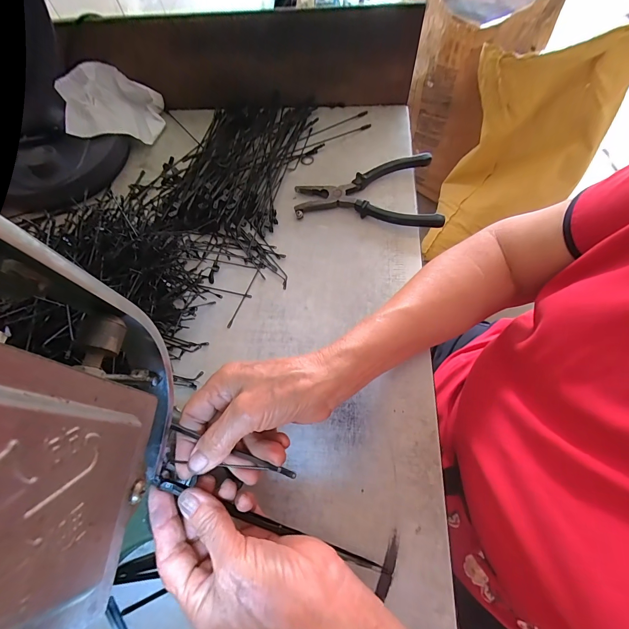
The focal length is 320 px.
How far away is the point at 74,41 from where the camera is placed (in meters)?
0.427

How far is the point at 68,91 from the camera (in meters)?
0.427

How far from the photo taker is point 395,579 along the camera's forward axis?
0.250 m

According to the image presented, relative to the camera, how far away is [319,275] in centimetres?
36.7

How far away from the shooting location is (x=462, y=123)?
1.015m

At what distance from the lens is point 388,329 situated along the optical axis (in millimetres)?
253

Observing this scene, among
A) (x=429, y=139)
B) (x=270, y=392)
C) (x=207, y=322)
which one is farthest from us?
(x=429, y=139)

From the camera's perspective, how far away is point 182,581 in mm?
197

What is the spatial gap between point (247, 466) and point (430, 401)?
0.577ft

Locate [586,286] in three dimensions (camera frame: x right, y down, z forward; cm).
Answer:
(18.0, -1.9, 21.3)

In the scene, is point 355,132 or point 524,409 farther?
point 355,132

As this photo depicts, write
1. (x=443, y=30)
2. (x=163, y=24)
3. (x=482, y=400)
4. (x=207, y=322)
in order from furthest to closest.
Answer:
1. (x=443, y=30)
2. (x=163, y=24)
3. (x=207, y=322)
4. (x=482, y=400)

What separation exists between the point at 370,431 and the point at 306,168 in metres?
0.341

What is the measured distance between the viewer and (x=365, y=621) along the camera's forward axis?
7.12 inches

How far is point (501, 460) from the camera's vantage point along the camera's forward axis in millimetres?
250

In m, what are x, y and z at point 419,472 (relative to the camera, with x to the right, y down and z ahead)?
(0.091, 0.138, 0.279)

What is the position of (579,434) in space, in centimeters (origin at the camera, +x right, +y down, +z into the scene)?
(16.3, 7.4, 19.7)

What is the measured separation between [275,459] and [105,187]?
0.432 metres

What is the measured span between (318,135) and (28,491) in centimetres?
46.8

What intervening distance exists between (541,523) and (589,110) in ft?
3.084

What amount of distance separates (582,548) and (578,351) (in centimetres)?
11.1

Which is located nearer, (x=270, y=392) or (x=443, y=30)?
(x=270, y=392)

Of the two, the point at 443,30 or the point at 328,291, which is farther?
the point at 443,30
